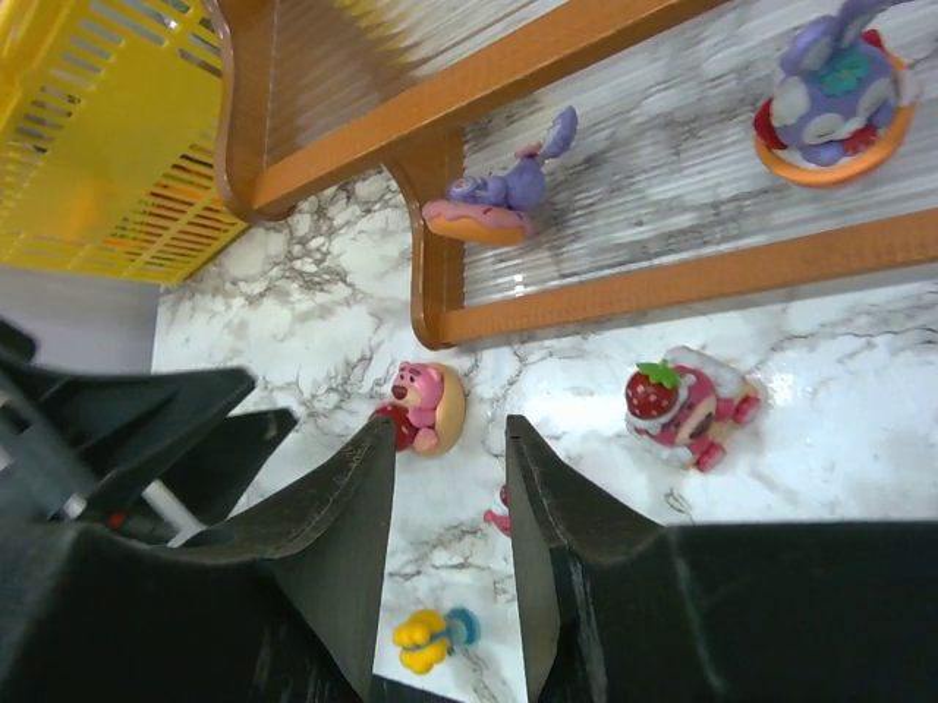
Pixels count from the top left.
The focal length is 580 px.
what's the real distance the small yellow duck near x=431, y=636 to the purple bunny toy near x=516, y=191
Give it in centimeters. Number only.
24.8
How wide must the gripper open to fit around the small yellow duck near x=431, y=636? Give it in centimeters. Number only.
2.8
